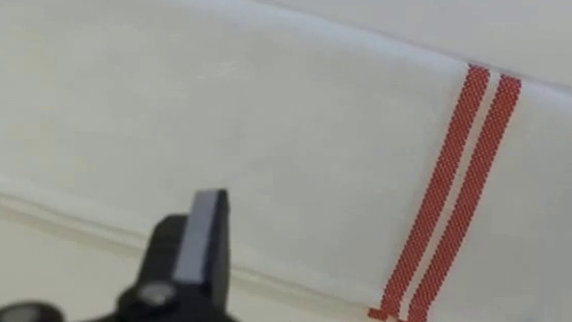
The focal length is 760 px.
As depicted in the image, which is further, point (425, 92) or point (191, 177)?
point (191, 177)

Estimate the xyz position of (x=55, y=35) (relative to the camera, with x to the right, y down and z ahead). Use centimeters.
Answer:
(-10.6, -5.8, 35.0)

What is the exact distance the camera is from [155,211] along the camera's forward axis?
379mm

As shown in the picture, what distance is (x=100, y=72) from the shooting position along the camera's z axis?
1.160ft

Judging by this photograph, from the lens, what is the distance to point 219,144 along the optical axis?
1.183 feet

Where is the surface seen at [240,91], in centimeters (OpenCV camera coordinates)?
(-2.1, -3.2, 34.9)

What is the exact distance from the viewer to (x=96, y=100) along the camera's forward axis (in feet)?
1.180

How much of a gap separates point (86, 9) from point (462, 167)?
18.6cm

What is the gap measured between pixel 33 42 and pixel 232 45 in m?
0.094

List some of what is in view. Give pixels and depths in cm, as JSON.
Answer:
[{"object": "towel", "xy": [72, 68], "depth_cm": 35.5}]

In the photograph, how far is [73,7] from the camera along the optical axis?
343mm

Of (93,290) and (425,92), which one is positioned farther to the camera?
(93,290)

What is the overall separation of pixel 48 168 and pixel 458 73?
20.3 centimetres

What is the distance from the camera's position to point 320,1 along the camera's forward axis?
331 millimetres

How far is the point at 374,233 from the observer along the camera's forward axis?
1.210 ft

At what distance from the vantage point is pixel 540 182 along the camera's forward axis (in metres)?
0.348

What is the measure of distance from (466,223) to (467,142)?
0.135ft

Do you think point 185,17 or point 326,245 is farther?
point 326,245
